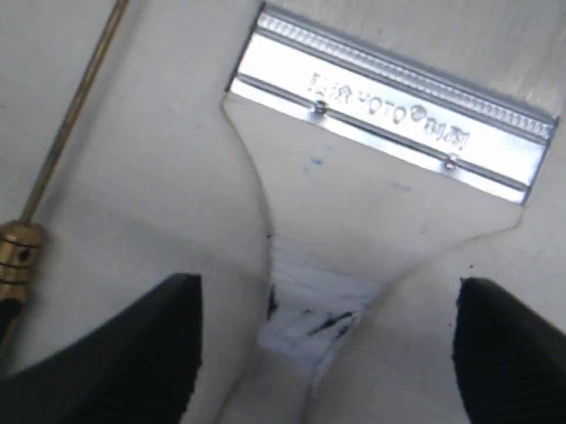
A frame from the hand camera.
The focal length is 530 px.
[INFO] the screwdriver seen at (7, 247) depth along approach from the gripper tips: 3.0 centimeters
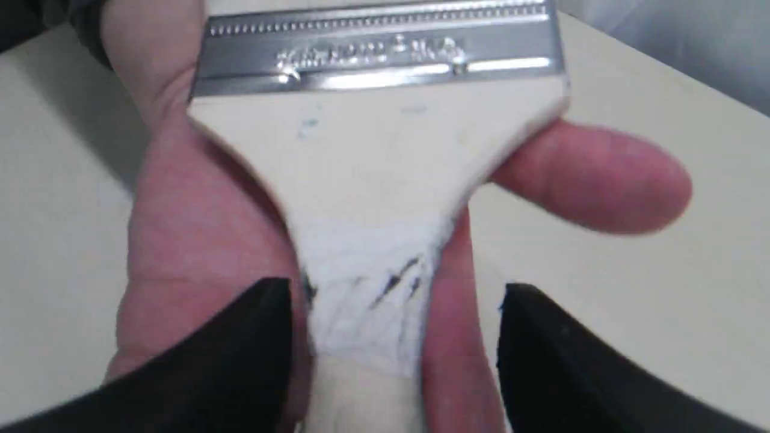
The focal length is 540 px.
[INFO] the paintbrush seen at (372, 150) depth along approach from the gripper tips: 1.0 centimeters
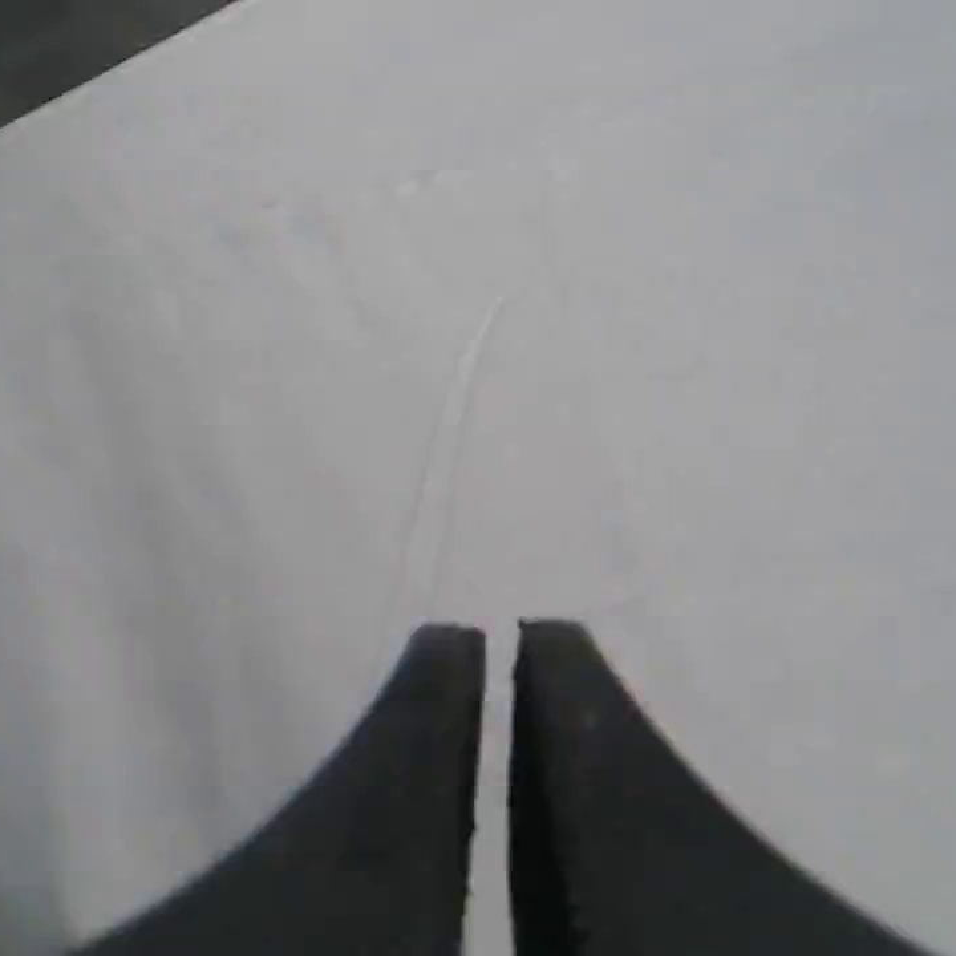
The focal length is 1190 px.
[INFO] the white draped cloth seen at (554, 333) depth along approach from the gripper tips: 38.2 centimeters
